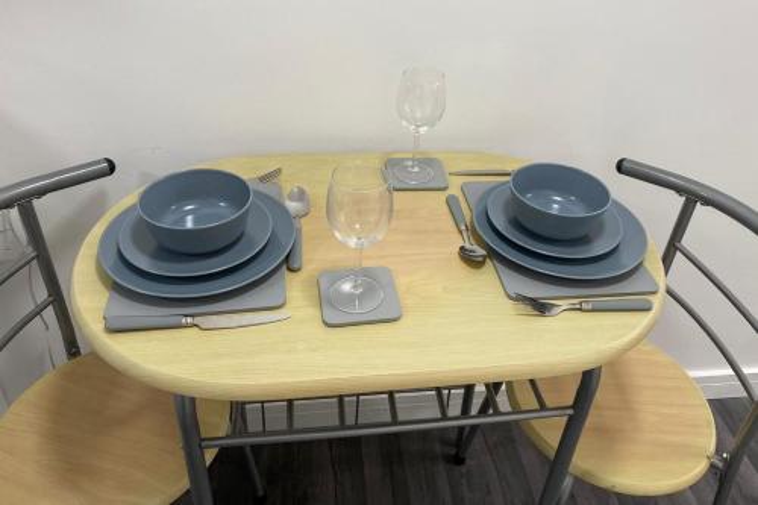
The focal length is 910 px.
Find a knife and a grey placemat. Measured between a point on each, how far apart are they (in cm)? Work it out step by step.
Knife: at (191, 320), depth: about 114.9 cm
Grey placemat: at (555, 284), depth: about 123.0 cm
Offset in the image plane: about 47.8 cm
Depth offset = 123.0 - 114.9 = 8.1 cm
Straight-line distance = sqrt(offset in the image plane^2 + depth offset^2) = sqrt(47.8^2 + 8.1^2) = 48.5 cm
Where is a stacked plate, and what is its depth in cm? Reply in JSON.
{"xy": [196, 237], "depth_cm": 117.3}
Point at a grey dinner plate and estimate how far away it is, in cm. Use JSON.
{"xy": [206, 281], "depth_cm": 118.8}
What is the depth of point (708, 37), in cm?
155.0
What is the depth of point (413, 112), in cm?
143.2
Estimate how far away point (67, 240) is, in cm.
163.7
